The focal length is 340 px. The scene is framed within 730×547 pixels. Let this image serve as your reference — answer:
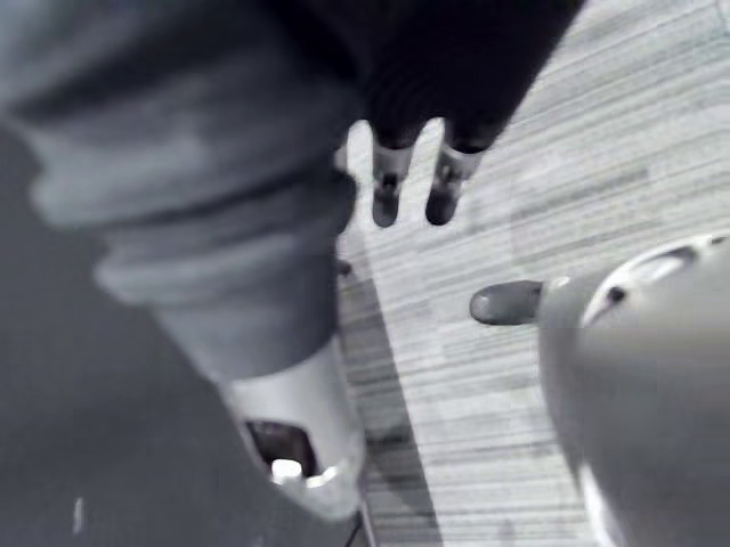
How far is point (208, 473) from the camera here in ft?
0.834

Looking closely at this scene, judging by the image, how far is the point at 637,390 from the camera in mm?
130

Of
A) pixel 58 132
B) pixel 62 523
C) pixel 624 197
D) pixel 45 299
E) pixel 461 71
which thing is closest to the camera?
pixel 58 132

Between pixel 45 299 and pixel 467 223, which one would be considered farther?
pixel 467 223

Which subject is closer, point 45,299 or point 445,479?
point 45,299

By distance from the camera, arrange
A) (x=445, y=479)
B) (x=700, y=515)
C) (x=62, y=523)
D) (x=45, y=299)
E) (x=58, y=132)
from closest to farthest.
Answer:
(x=58, y=132) → (x=700, y=515) → (x=62, y=523) → (x=45, y=299) → (x=445, y=479)

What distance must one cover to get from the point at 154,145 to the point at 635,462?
0.165m

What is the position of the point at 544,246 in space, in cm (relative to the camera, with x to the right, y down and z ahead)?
(30.0, -6.1, 56.6)

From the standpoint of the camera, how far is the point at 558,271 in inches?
22.00

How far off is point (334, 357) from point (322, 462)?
0.071 feet

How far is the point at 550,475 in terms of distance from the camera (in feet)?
1.794

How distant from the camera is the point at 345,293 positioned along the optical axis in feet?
2.316

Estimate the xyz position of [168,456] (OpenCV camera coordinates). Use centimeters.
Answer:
(-12.6, 11.5, 23.2)

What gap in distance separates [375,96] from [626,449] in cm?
14.7

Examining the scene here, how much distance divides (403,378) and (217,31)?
0.656m

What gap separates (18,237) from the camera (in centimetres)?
19.2

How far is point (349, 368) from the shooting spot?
0.700 metres

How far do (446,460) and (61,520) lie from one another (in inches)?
22.41

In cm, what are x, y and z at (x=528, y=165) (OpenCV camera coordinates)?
(27.9, -19.5, 57.7)

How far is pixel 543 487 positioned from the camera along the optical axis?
0.549 metres

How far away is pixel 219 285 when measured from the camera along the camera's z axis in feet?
0.164

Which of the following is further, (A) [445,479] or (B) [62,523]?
(A) [445,479]

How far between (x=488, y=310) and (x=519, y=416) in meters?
0.176
